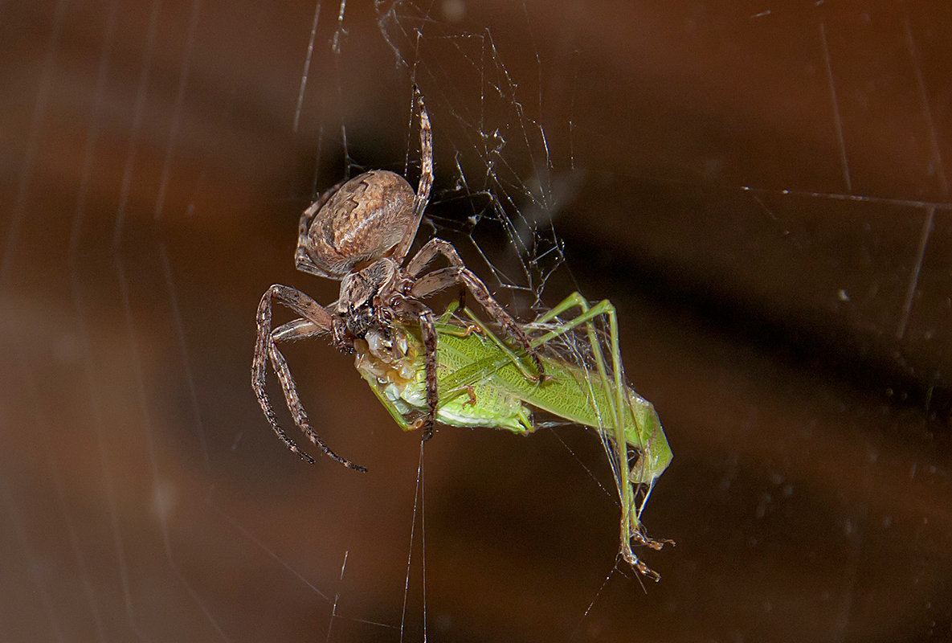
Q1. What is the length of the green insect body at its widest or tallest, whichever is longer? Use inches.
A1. 0.9 in

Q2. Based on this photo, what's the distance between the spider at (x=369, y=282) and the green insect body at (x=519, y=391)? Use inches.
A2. 0.6 in

